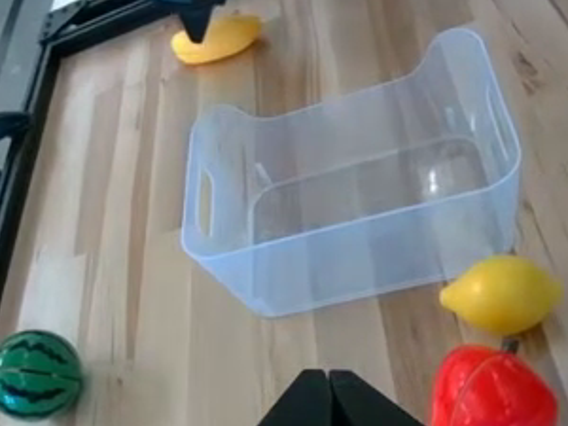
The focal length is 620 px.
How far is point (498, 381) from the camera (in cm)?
29.6
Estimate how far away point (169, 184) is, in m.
0.529
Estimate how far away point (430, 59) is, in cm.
48.1
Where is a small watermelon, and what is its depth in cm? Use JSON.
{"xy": [35, 373], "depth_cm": 40.1}
